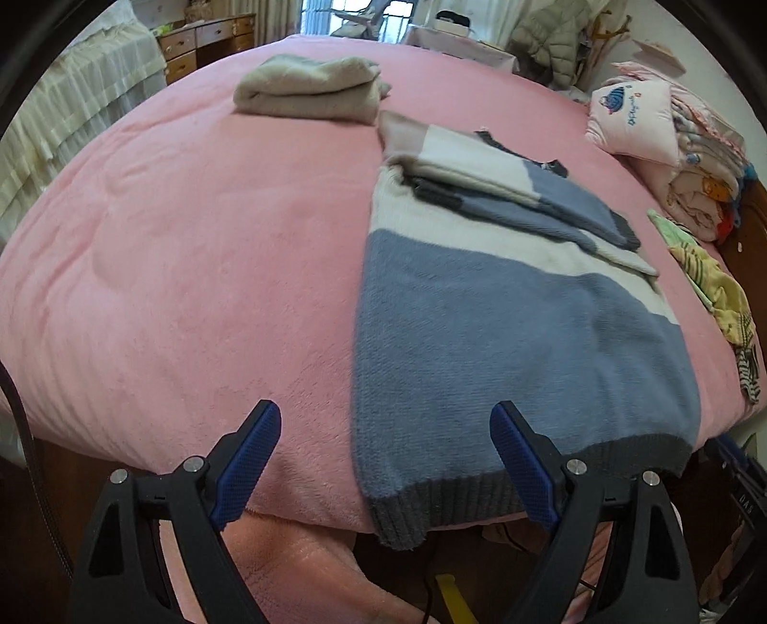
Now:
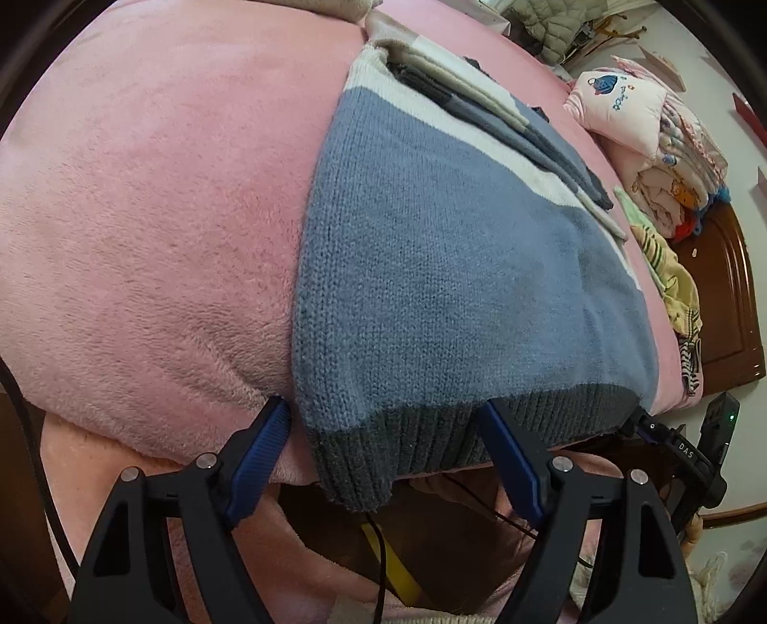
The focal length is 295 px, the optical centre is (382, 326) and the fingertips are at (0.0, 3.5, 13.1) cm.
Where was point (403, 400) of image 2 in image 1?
[428, 476]
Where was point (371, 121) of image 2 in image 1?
[391, 270]
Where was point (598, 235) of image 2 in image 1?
[616, 295]
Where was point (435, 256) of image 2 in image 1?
[445, 377]
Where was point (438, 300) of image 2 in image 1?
[448, 409]
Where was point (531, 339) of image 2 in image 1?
[534, 420]
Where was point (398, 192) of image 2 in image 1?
[416, 332]
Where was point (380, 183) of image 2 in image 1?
[402, 330]
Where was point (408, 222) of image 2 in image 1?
[424, 355]
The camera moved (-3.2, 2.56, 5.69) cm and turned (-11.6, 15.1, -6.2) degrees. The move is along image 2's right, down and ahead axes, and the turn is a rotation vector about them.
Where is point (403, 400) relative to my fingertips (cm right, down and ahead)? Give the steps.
In image 1: (428, 476)
Lens distortion: large, but it mostly cancels out here
Without the rotation = (428, 476) rotated by (11.6, -15.1, 6.2) degrees = (337, 407)
Disparity in x = 337 - 403 = -66 px
Pixels from centre = 337 - 382 = -45 px
Depth = (focal length × move right - pixels from centre × move ahead) / disparity = (295 × (-3.2) - (-45) × 5.69) / (-66) = (-944 - (-256.05)) / (-66) = -687.95 / (-66) = 10.4 cm
Right of the camera = (x - centre x) × depth / focal length = (403 - 382) × 10.4 / 295 = 0.7 cm
Down from the camera = (y - centre y) × depth / focal length = (400 - 326) × 10.4 / 295 = 2.6 cm
Offset = (right, down, depth) - fingertips = (0.7, 2.6, 10.4) - (0.0, 3.5, 13.1) = (0.7, -0.9, -2.7) cm
Between the fingers? maybe
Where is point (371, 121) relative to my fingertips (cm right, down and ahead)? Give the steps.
In image 1: (391, 270)
Lens distortion: too large to triangulate
Depth ≈ 12.4 cm
Right of the camera ≈ -0.6 cm
Down from the camera ≈ -10.4 cm
Offset = (right, down, depth) - fingertips = (-0.6, -10.4, 12.4) - (0.0, 3.5, 13.1) = (-0.6, -13.9, -0.7) cm
Between the fingers? no
